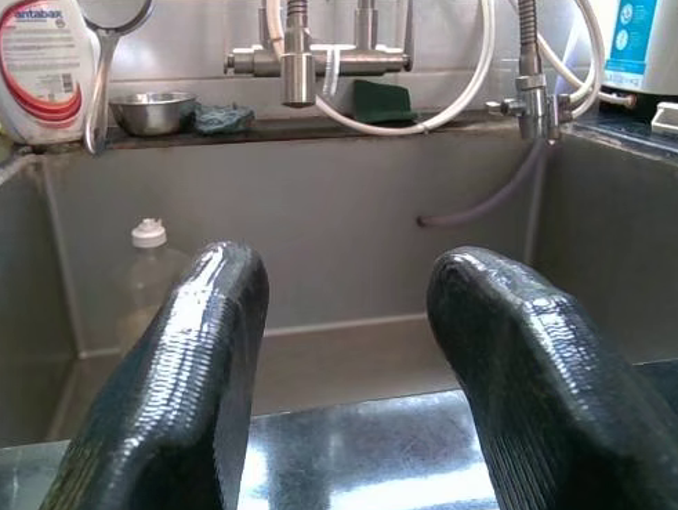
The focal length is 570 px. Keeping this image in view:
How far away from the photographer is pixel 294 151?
54.7 cm

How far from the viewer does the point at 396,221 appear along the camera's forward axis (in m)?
0.601

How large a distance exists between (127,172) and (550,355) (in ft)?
1.681

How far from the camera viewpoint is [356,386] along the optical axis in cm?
54.9

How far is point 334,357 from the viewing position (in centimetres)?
59.2

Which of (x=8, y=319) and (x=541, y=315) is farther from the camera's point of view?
(x=8, y=319)

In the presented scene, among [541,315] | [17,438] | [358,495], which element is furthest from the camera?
[17,438]

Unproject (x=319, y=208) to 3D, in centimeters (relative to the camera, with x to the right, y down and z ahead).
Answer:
(-2.0, -4.9, 57.6)

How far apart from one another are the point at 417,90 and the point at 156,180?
11.58 inches

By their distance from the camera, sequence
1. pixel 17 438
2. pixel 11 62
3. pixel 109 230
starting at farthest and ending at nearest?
1. pixel 109 230
2. pixel 11 62
3. pixel 17 438

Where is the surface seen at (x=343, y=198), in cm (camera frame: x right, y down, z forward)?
(0.4, -5.9, 57.7)

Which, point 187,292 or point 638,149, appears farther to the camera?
point 638,149

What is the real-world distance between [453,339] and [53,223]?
20.13 inches

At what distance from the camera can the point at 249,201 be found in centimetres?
55.5

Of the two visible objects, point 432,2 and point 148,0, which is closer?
point 148,0

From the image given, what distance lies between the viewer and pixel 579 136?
54.8 cm

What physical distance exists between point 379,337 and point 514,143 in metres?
0.256

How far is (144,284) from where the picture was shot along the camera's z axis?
48.8 centimetres

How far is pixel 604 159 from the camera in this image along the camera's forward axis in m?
0.516

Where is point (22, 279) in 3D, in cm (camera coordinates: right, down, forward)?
(-25.2, 2.0, 43.4)

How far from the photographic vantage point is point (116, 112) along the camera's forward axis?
20.10 inches

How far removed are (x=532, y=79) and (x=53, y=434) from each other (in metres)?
0.496
